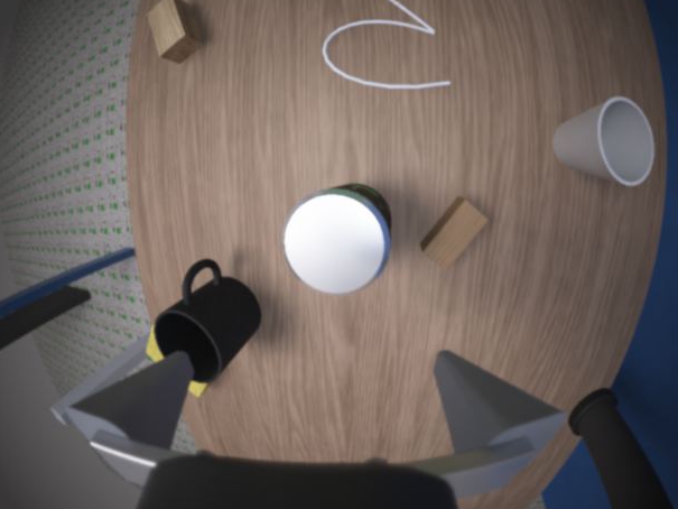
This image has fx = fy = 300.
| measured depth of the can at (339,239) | 19.1 cm. |
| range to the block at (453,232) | 24.9 cm. |
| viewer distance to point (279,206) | 30.8 cm. |
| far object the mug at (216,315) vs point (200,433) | Point (200,433). |
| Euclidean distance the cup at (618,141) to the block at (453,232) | 19.8 cm. |
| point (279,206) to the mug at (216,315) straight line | 13.0 cm. |
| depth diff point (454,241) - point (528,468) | -10.2 cm. |
